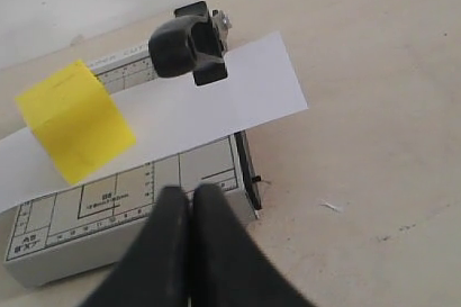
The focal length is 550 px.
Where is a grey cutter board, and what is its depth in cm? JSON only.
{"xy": [75, 229], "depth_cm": 38.5}
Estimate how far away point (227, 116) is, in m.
0.420
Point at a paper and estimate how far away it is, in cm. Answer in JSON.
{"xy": [68, 110], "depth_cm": 39.9}
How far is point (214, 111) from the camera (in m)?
0.430
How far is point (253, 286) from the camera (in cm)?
7.8
